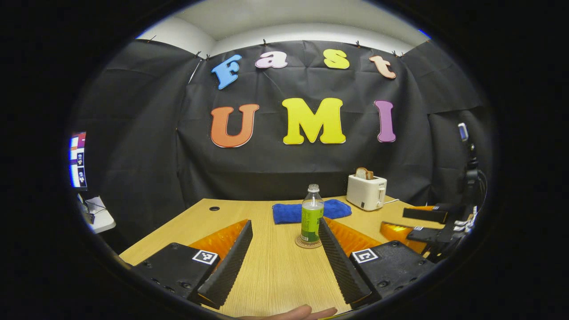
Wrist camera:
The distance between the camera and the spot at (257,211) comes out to 22.6 inches.
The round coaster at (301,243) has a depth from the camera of 13.0 inches.
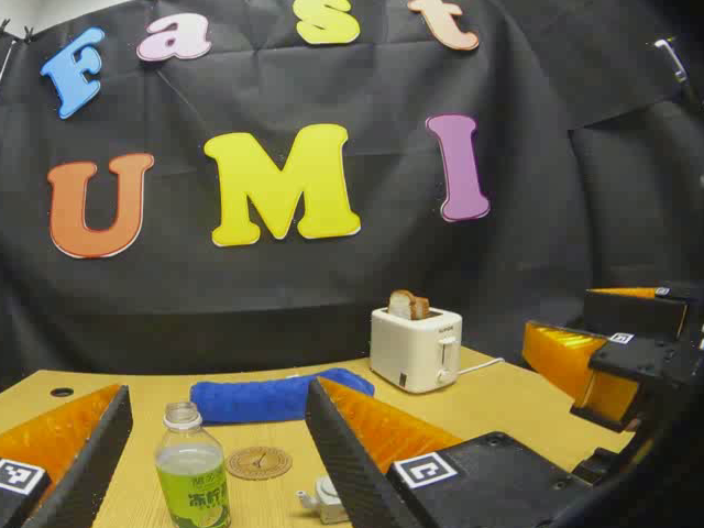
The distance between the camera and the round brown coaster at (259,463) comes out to 14.8 inches.
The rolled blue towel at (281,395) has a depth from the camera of 23.0 inches.
